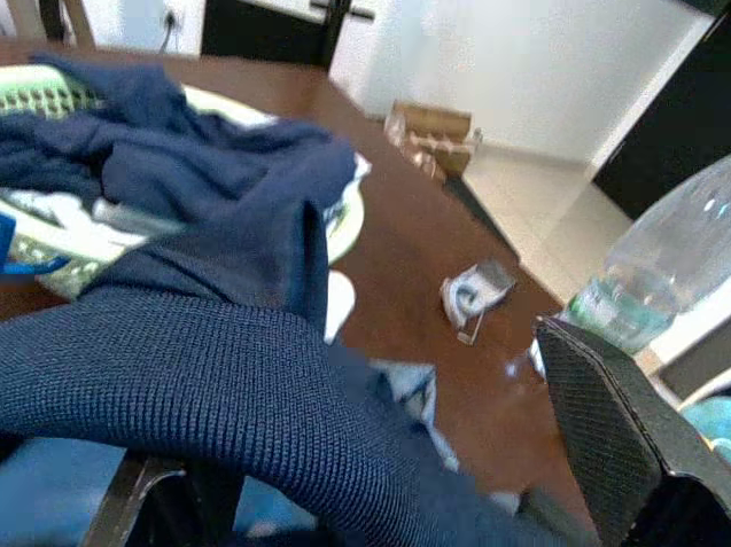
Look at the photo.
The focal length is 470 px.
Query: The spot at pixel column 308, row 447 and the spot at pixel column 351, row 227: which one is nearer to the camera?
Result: the spot at pixel column 308, row 447
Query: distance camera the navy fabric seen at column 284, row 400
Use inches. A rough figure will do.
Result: 3 inches
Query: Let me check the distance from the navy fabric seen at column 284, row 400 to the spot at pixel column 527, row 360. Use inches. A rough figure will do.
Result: 16 inches
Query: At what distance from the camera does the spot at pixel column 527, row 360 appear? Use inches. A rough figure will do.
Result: 17 inches
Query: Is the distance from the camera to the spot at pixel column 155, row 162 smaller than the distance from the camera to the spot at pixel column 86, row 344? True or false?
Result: false
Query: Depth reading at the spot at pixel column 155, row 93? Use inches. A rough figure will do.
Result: 17 inches
